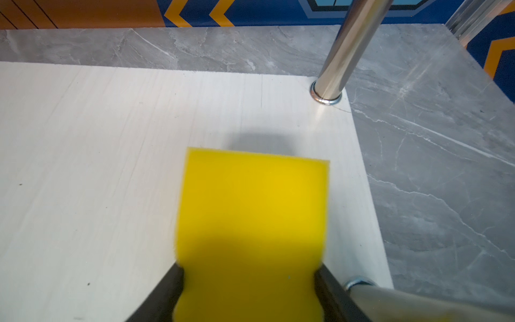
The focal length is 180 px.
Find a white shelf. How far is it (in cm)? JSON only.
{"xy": [111, 167], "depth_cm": 13.8}
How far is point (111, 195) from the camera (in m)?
0.129
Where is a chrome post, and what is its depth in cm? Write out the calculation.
Pixel: (344, 55)
Opposite edges: (335, 39), (362, 54)
Span in pixels = √((362 - 335)² + (54 - 39)²) = 31 px
Real span ≈ 2.2 cm
Distance = focal length × real span / span in pixels = 180 × 2.2 / 31 = 12.8 cm
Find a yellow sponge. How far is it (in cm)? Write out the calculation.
Pixel: (252, 222)
Opposite edges: (175, 234), (325, 240)
Span in pixels = √((325 - 175)² + (240 - 234)²) = 150 px
Real span ≈ 6.8 cm
Distance = focal length × real span / span in pixels = 180 × 6.8 / 150 = 8.2 cm
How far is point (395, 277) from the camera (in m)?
0.168
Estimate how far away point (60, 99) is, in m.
0.166
